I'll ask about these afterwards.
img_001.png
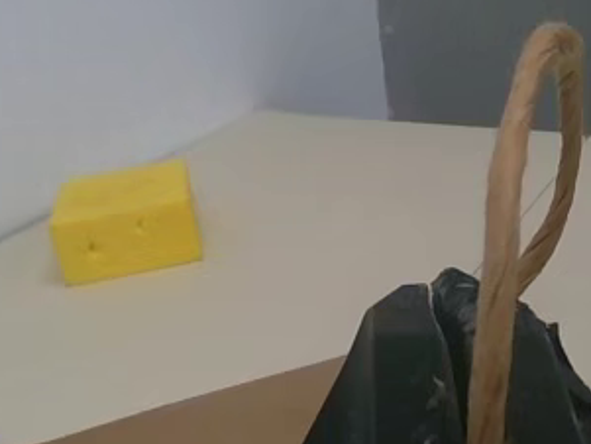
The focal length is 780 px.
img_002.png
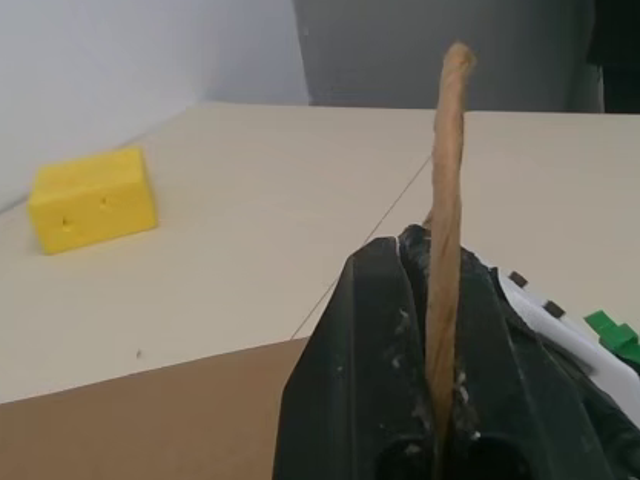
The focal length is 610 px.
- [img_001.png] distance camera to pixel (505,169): 7 cm.
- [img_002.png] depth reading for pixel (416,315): 7 cm.
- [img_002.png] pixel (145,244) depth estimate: 54 cm.
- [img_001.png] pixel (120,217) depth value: 58 cm.
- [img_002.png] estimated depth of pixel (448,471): 6 cm.
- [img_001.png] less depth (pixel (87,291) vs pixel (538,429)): Pixel (538,429).
